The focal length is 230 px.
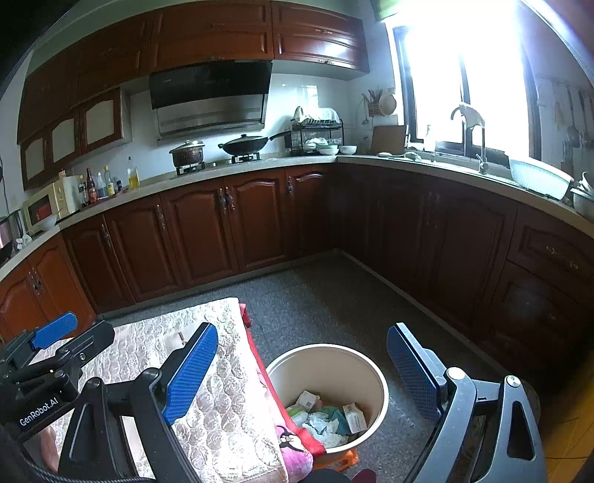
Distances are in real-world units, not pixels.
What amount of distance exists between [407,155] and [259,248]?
1.192 meters

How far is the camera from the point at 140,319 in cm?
124.2

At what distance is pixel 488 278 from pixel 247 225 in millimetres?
1399

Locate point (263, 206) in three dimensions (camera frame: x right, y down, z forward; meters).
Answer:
(-0.231, -0.383, 1.452)

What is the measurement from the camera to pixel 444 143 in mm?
1280

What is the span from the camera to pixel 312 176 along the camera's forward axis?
4.943 feet

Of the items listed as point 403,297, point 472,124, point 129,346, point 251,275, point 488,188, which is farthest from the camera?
point 251,275

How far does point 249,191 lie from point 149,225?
0.668 meters

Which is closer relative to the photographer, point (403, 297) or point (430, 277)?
point (430, 277)

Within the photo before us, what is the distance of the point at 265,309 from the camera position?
1.366 metres

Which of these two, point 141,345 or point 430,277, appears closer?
point 141,345

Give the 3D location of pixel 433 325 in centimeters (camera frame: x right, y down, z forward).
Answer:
(75.3, 33.9, 109.0)

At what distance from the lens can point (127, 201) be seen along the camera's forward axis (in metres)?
1.039

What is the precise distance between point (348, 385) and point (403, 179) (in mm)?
1016

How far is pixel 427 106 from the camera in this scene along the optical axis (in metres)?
1.277

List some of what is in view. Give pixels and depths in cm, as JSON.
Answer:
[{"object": "grey speckled floor", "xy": [319, 297], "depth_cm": 143.1}, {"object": "round cream plastic bin", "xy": [375, 375], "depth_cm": 44.3}, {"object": "green scrap", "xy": [327, 416], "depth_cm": 49.4}, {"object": "pink printed fabric", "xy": [297, 446], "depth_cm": 21.5}]

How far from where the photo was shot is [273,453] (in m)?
0.201

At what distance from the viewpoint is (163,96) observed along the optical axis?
1.073 metres
